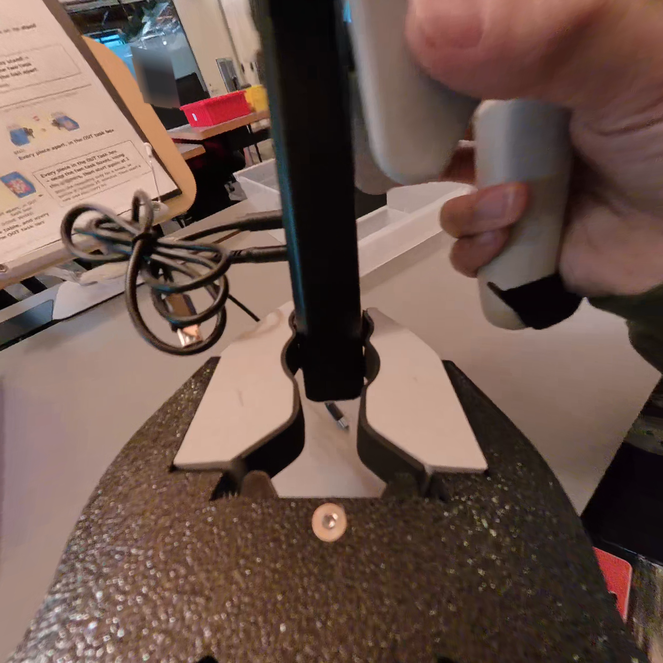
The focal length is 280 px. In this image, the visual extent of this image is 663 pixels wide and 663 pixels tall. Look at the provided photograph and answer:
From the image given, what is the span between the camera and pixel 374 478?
18.6 centimetres

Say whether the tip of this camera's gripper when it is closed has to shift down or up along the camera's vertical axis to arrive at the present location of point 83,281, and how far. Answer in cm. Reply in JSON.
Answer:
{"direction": "up", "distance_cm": 8.0}

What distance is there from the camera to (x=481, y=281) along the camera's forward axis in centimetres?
12.4

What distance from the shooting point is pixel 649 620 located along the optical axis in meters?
0.141

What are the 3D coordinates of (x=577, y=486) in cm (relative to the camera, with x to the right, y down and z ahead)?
(14.3, 9.0, 16.1)

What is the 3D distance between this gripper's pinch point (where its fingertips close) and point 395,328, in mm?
45

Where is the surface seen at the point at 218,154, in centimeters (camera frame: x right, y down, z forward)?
(-66.1, -104.0, 163.2)

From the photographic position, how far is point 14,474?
247 millimetres

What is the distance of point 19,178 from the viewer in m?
0.344

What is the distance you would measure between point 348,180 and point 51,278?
1.235m

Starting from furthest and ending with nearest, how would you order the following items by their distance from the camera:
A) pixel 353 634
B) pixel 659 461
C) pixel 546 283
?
pixel 659 461 > pixel 546 283 > pixel 353 634

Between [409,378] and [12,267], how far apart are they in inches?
19.25

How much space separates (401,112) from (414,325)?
0.224 m

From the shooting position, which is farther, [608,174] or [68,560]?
[608,174]

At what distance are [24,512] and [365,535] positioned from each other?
32.1cm

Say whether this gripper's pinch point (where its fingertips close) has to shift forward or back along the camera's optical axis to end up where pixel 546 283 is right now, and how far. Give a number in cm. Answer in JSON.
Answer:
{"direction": "back", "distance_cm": 2.9}

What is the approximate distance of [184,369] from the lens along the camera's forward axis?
0.984 ft

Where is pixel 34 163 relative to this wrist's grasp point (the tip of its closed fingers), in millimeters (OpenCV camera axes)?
(-373, -201, 207)

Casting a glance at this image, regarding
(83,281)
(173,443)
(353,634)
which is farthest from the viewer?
(83,281)

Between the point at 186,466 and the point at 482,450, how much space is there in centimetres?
6.8

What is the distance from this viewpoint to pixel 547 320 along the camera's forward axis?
0.119 m

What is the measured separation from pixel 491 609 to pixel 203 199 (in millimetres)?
2244

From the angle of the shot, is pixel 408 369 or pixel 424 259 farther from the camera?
pixel 424 259

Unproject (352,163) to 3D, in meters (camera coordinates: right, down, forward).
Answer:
(0.006, -0.049, 0.081)

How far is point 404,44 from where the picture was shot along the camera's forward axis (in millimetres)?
62

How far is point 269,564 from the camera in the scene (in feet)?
0.145
